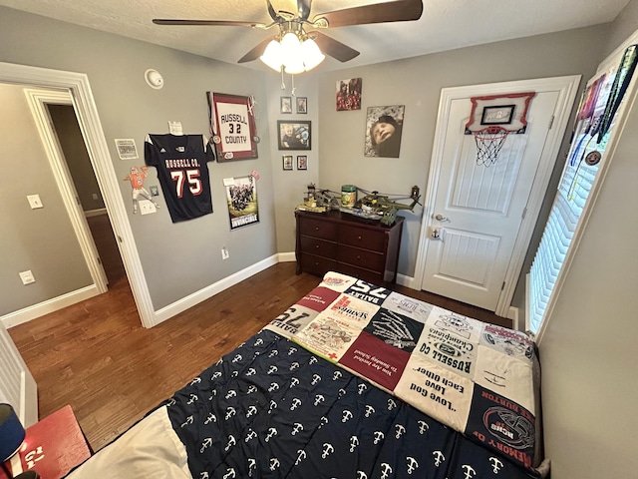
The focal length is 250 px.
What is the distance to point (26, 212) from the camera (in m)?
2.31

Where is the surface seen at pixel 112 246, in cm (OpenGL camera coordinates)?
(-323, -12, -390)

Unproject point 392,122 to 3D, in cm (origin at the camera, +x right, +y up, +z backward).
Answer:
(75, 120, -256)

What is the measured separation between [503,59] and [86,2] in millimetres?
2816

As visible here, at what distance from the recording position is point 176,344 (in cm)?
216

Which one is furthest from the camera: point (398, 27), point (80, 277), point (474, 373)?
point (80, 277)

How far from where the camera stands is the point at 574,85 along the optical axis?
1796 millimetres

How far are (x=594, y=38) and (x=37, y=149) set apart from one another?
4517 mm

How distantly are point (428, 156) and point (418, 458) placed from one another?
236 centimetres

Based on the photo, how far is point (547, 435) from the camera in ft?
3.15

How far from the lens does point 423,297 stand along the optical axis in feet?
9.05

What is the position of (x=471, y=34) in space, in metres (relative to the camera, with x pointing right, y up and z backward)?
(1.12, 1.51, -1.84)

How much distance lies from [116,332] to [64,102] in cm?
227

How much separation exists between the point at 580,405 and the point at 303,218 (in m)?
2.55

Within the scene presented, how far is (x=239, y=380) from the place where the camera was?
1199mm

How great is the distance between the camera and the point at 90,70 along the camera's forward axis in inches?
67.8

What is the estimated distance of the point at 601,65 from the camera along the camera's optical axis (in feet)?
5.33

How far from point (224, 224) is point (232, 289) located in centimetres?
78

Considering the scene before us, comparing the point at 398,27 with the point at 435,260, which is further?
the point at 435,260

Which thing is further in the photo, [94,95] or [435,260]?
[435,260]

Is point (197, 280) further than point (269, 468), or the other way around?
point (197, 280)

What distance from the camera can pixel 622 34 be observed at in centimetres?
143

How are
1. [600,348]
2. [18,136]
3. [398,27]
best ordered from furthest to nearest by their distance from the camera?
[18,136] → [398,27] → [600,348]
